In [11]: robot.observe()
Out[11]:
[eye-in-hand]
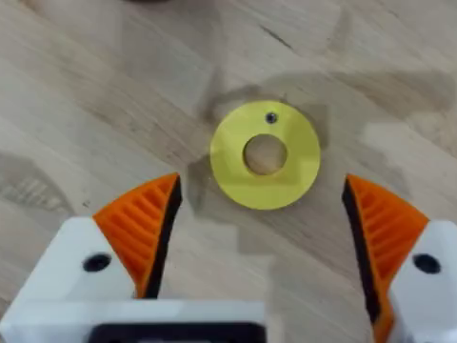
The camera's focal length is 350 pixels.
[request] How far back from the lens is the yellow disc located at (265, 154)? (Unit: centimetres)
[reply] In camera coordinates, the yellow disc located at (265, 154) has a depth of 29.4 centimetres.
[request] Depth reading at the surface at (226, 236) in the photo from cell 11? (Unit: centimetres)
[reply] The surface at (226, 236) in the photo from cell 11 sits 31.5 centimetres from the camera.
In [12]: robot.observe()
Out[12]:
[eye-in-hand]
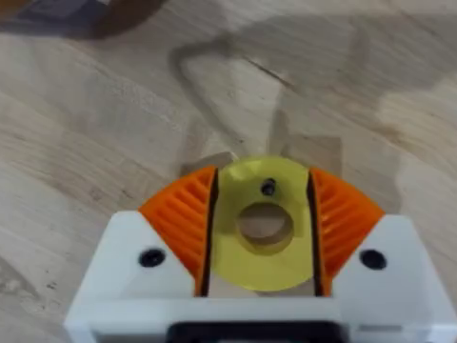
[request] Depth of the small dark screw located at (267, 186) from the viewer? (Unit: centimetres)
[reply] From the look of it, the small dark screw located at (267, 186) is 20.9 centimetres from the camera.
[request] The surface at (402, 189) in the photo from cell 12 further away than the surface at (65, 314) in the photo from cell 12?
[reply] no
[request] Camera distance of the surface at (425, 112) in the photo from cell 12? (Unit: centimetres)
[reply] The surface at (425, 112) in the photo from cell 12 lies at roughly 20.5 centimetres from the camera.
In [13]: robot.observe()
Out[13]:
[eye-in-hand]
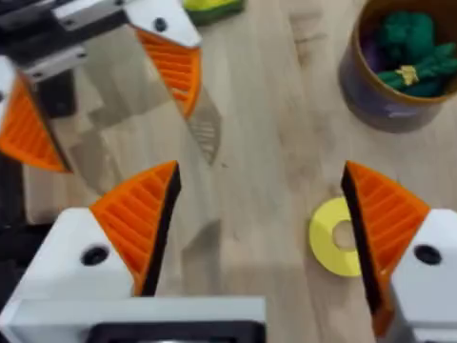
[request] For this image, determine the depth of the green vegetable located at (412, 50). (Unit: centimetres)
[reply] The green vegetable located at (412, 50) has a depth from the camera of 37.2 centimetres.
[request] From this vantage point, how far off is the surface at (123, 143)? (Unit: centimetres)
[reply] The surface at (123, 143) lies at roughly 44.1 centimetres from the camera.
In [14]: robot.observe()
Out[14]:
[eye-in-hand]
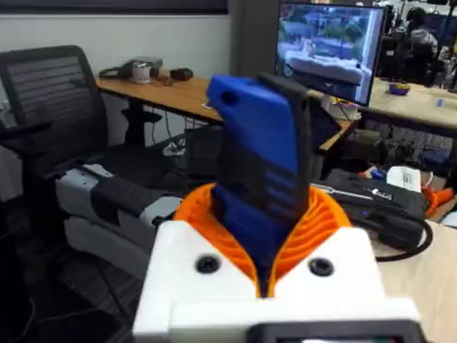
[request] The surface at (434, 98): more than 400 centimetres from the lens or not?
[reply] no
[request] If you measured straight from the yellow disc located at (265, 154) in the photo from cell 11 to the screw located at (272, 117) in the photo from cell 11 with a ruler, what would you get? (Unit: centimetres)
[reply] From the yellow disc located at (265, 154) in the photo from cell 11 to the screw located at (272, 117) in the photo from cell 11 it is 3.5 centimetres.
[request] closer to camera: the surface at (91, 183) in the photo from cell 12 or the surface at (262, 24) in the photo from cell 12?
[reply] Weighing the surface at (91, 183) in the photo from cell 12 against the surface at (262, 24) in the photo from cell 12 for camera distance, the nearer is the surface at (262, 24) in the photo from cell 12.
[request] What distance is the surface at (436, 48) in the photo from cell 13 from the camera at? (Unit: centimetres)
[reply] The z-distance from the camera to the surface at (436, 48) in the photo from cell 13 is 37.3 centimetres.
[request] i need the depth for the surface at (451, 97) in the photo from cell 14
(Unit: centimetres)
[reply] The surface at (451, 97) in the photo from cell 14 has a depth from the camera of 221.5 centimetres.
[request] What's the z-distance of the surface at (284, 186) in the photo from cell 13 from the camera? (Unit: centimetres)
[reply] The surface at (284, 186) in the photo from cell 13 sits 42.4 centimetres from the camera.
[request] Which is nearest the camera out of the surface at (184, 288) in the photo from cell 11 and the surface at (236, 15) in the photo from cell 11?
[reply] In the depth comparison of the surface at (184, 288) in the photo from cell 11 and the surface at (236, 15) in the photo from cell 11, the closer one is the surface at (236, 15) in the photo from cell 11.
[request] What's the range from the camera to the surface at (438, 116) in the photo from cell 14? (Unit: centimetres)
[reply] Along the camera's viewing axis, the surface at (438, 116) in the photo from cell 14 is 184.9 centimetres out.
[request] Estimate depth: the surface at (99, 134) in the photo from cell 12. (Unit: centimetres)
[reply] The estimated depth of the surface at (99, 134) in the photo from cell 12 from the camera is 23.4 centimetres.
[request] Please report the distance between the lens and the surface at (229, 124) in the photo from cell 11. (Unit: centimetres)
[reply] The surface at (229, 124) in the photo from cell 11 lies at roughly 28.0 centimetres from the camera.
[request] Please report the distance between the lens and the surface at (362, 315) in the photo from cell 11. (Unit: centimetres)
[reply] Looking through the camera, the surface at (362, 315) in the photo from cell 11 is about 31.5 centimetres away.
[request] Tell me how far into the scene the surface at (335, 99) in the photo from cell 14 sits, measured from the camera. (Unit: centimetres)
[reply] From where the picture was taken, the surface at (335, 99) in the photo from cell 14 is about 156.9 centimetres away.
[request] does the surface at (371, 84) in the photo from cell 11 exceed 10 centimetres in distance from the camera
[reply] yes
